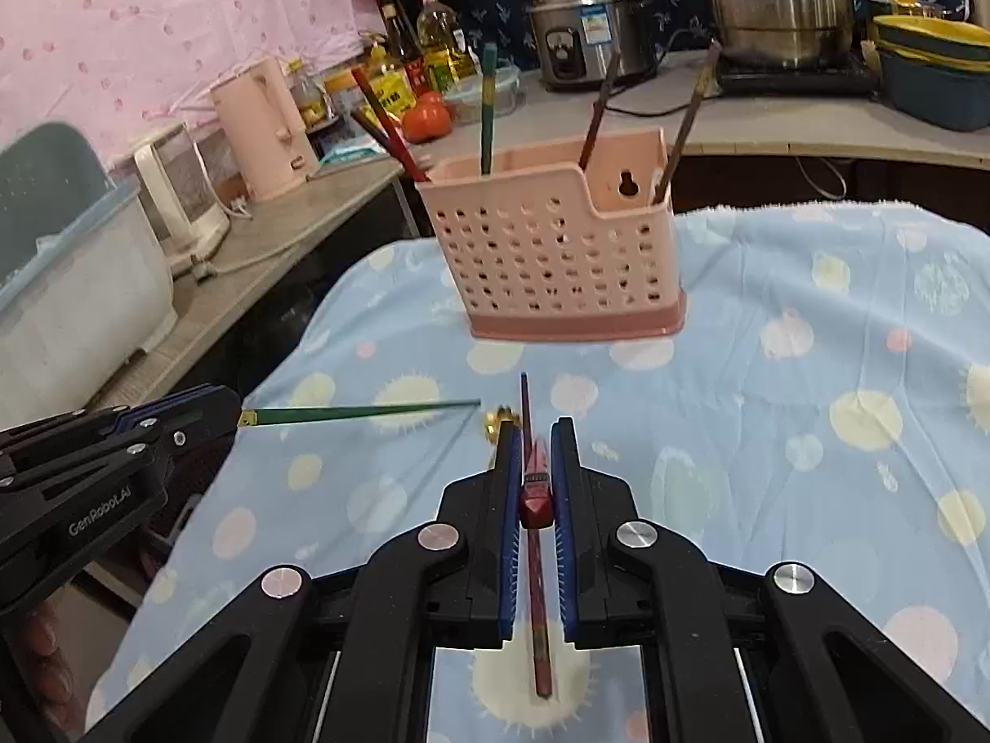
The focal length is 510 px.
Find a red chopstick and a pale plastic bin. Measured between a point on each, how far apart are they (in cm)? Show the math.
Red chopstick: pixel (391, 145), depth ≈ 35.4 cm
Pale plastic bin: pixel (550, 252), depth ≈ 36.3 cm
Offset across the image ≈ 14.4 cm
Depth offset = 36.3 − 35.4 = 0.9 cm
Total distance = √(offset across the image² + depth offset²) = √(14.4² + 0.9²) = 14.4 cm
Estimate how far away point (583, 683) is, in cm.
19.7
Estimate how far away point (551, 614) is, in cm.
23.1
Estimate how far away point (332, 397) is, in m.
0.42
